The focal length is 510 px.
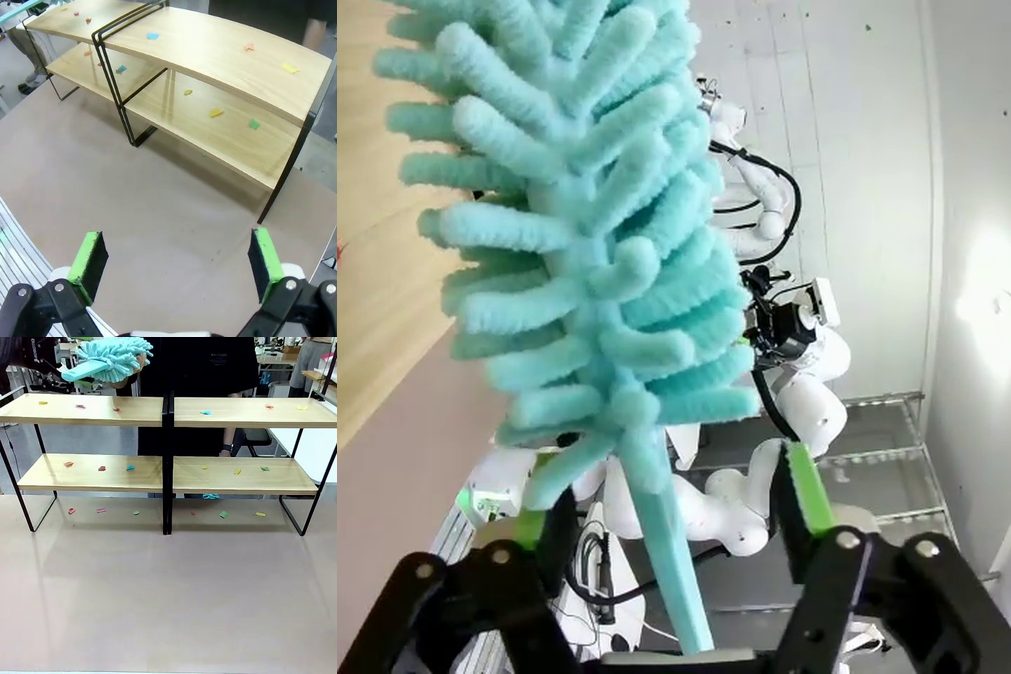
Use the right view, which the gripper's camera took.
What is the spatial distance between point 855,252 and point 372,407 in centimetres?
364.1

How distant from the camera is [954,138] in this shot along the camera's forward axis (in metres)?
2.78

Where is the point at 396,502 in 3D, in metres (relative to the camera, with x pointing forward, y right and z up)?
(0.577, -0.365, -0.215)

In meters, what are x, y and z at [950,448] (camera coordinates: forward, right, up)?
(3.399, 2.080, -0.835)

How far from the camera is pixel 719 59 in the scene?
2.91 m

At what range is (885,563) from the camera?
0.311 feet

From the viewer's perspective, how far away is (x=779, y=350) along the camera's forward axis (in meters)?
0.78

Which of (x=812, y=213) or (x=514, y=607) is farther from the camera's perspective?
(x=812, y=213)

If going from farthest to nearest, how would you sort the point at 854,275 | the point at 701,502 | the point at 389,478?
the point at 854,275, the point at 701,502, the point at 389,478

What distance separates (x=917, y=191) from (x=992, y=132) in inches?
34.09

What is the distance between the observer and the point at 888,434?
3843 mm

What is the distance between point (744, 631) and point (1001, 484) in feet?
5.96

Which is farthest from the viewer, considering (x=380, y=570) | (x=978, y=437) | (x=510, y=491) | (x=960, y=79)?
(x=978, y=437)

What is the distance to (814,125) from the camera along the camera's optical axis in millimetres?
3049

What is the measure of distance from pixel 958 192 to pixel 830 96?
1.05 metres

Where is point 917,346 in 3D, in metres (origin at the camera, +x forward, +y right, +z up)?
(3.779, 1.954, -0.068)

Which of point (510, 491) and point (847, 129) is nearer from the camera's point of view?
point (510, 491)

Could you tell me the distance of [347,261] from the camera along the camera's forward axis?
0.16m

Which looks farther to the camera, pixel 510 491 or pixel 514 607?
pixel 510 491

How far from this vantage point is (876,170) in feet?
10.28

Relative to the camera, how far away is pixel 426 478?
2.118 ft

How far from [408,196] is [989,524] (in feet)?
11.80

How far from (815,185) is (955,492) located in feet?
8.06
